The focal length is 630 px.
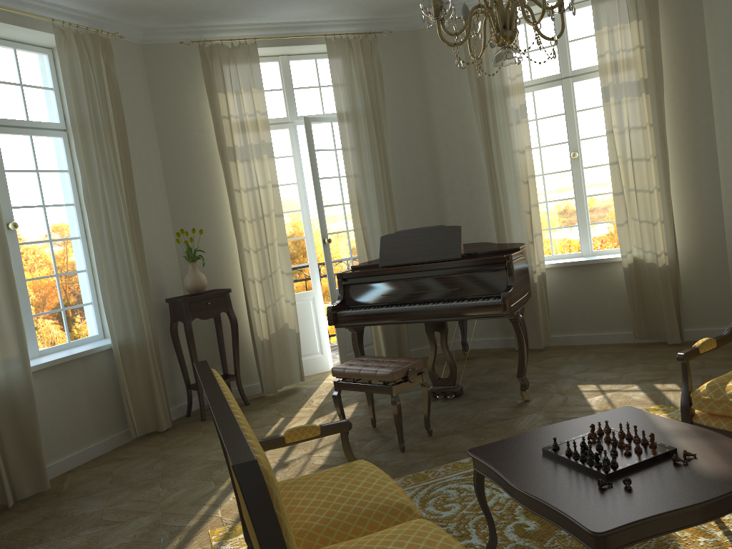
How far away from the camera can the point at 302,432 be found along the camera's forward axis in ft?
8.88

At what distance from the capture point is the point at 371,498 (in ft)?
7.42

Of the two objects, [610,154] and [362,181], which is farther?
[362,181]

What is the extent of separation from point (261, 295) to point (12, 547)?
303 cm

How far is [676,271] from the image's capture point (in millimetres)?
5868

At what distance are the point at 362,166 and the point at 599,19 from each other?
2.58 m

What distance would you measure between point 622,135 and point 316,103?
3.10 metres

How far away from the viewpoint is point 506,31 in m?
2.70

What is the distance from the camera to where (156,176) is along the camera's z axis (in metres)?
5.95

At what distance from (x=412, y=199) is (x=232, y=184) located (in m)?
1.92

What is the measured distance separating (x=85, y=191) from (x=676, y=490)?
4.58 m

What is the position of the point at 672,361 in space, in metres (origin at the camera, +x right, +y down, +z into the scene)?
(2.61, 0.74, 5.41)

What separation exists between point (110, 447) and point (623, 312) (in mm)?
4858

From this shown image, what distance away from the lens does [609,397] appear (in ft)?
15.5

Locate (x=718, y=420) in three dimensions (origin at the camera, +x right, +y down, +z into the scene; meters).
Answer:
(1.63, 0.67, 2.92)

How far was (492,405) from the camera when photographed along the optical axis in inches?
194

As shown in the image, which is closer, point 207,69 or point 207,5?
point 207,5

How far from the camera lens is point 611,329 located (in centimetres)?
631

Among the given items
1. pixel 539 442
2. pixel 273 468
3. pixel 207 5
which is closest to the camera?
pixel 539 442

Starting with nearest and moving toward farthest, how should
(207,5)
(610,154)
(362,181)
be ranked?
(207,5) < (610,154) < (362,181)

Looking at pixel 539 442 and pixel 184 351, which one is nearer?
pixel 539 442

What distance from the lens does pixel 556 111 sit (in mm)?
6556

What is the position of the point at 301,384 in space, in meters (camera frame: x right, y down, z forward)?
(-0.66, 1.13, 6.51)
